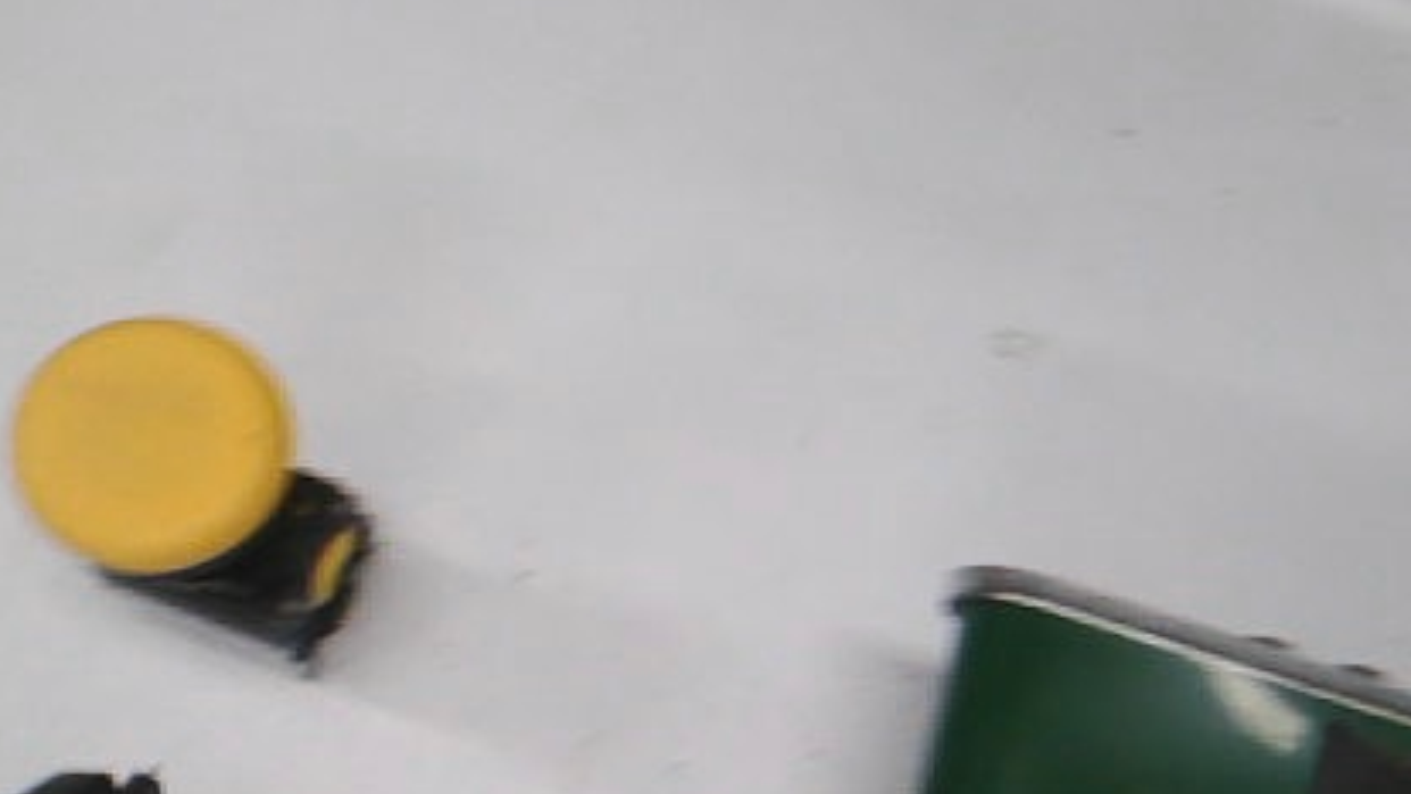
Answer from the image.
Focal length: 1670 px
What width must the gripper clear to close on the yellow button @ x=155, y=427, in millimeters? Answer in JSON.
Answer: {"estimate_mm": 37}
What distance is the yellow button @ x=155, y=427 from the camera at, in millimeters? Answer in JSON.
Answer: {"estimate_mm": 234}
